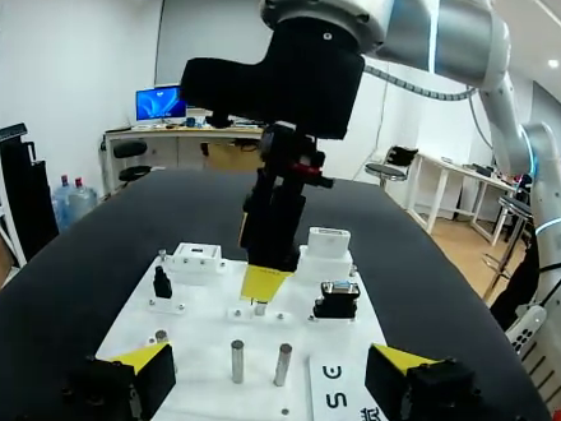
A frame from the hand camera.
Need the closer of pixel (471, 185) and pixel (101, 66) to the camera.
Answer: pixel (101, 66)
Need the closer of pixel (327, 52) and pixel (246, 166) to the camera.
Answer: pixel (327, 52)
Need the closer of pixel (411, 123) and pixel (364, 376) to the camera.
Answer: pixel (364, 376)
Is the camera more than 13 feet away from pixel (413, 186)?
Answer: no
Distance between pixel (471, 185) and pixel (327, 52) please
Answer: 11.5 feet
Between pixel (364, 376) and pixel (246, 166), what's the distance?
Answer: 5.3 feet
